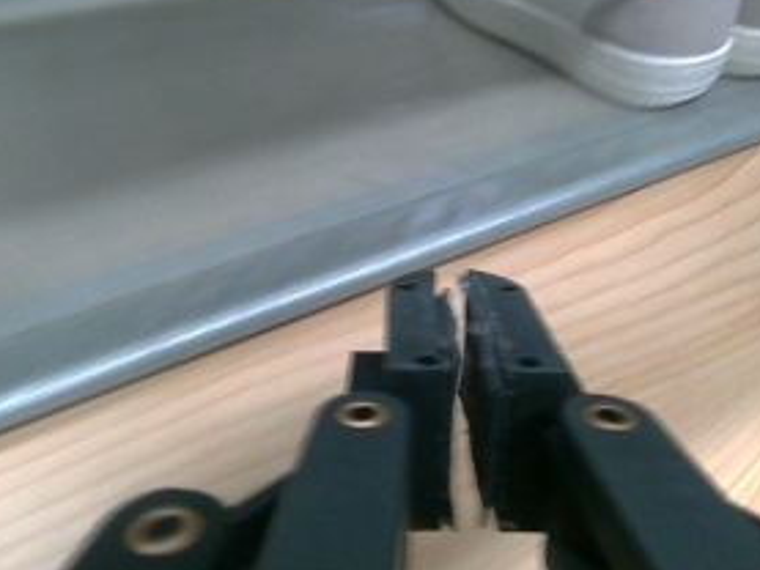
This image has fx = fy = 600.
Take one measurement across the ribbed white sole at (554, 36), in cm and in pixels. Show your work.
Physical span ≈ 13.0 cm
Edges: (442, 4), (711, 83)
Apparent span = √((711 − 442)² + (83 − 4)²) = 280 px
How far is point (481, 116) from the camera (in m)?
0.243
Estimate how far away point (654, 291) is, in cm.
19.3
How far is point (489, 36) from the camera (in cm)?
28.2
